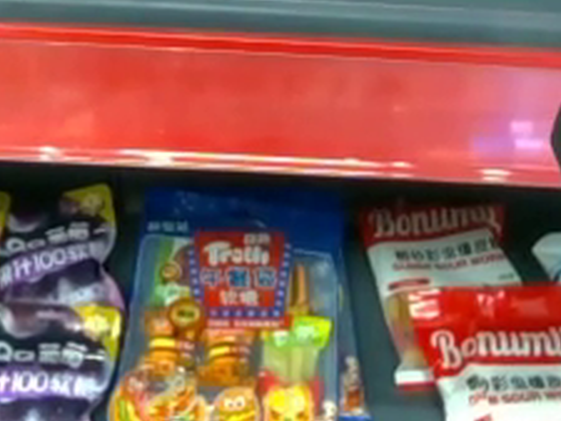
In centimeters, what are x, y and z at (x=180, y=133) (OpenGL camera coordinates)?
(-2.6, 1.9, -20.6)

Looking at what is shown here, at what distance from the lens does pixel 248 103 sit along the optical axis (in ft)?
0.671

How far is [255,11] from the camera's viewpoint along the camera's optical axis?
20.1cm

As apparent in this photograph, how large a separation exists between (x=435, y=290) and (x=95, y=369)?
0.226 meters

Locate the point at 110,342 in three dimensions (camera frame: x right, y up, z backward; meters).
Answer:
(-0.109, -0.085, -0.519)

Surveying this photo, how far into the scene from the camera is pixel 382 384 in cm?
54.3

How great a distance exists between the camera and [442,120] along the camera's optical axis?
211mm

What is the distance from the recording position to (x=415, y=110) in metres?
0.209

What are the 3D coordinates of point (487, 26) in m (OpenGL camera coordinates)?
(0.050, 0.045, -0.206)

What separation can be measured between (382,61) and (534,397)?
377mm

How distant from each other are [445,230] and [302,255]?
0.109 meters

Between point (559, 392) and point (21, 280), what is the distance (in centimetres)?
34.8

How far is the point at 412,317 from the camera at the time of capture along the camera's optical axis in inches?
21.67

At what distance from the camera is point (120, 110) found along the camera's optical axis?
0.203 m

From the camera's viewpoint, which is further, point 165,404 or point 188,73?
point 165,404

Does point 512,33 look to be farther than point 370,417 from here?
No

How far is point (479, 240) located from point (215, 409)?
22.8 centimetres

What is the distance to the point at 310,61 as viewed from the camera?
20.2 cm

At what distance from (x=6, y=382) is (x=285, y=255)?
0.646ft

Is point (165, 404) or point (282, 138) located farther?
point (165, 404)

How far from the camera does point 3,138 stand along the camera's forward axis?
0.667 ft
